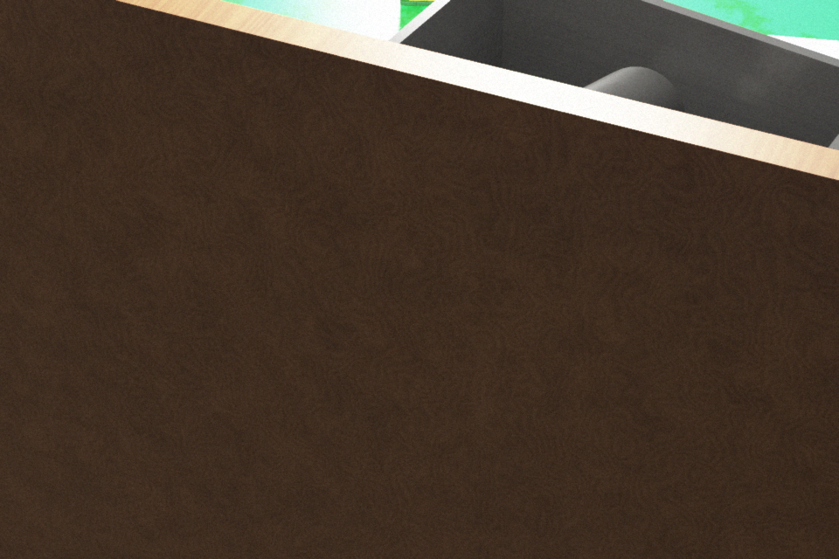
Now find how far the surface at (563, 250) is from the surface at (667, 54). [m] 0.64 meters
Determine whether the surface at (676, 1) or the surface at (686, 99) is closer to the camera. The surface at (686, 99)
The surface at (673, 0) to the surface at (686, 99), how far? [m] 0.30 meters
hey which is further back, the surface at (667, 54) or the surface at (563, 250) The surface at (667, 54)
